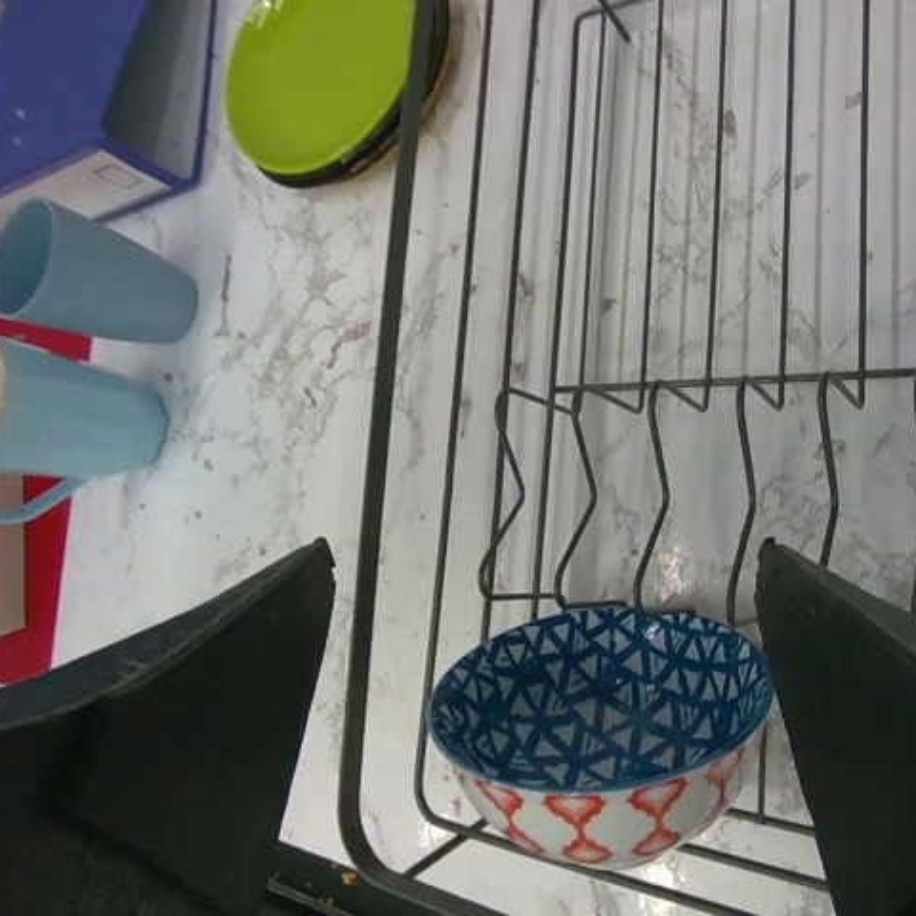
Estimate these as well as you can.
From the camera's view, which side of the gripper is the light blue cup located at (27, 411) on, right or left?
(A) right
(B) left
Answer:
B
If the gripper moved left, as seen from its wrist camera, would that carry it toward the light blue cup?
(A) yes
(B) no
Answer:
A
